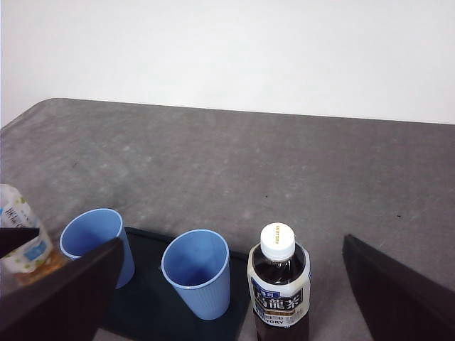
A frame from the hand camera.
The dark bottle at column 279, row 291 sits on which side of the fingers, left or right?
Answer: right
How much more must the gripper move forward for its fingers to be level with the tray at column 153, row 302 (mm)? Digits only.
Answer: 260
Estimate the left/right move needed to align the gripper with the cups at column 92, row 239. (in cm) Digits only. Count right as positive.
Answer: -20.9
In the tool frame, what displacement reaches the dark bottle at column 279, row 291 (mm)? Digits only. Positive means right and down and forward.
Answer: [41, 136, 127]
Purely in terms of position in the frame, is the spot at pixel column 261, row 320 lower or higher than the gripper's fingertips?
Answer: Lower
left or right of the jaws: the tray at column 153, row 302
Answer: left
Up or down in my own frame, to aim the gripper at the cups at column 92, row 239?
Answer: down
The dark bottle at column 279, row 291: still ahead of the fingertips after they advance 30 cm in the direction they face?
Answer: No
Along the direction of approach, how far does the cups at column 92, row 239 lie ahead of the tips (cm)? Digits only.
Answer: 30.6
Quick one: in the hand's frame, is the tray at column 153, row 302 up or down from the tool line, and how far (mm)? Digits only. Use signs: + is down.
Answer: 276
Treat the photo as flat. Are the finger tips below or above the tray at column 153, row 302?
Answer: Above
